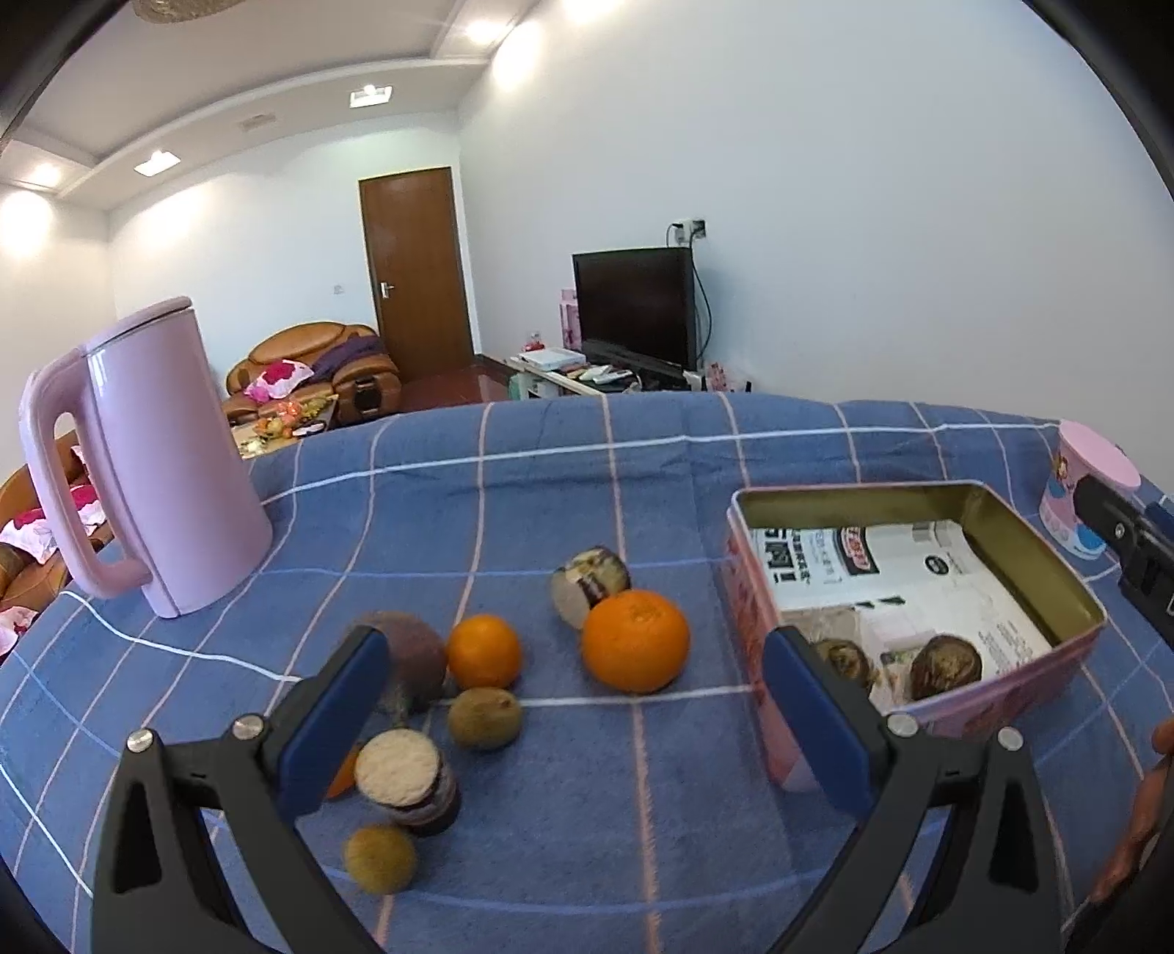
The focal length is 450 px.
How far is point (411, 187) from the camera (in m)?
3.20
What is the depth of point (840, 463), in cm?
28.2
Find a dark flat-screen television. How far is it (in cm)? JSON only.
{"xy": [633, 293], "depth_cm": 160.7}
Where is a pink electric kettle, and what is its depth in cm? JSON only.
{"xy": [189, 521], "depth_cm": 23.0}
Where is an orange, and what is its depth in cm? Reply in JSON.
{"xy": [633, 647], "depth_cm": 17.3}
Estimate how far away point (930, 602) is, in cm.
19.5
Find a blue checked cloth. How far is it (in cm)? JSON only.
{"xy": [629, 826], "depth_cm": 12.8}
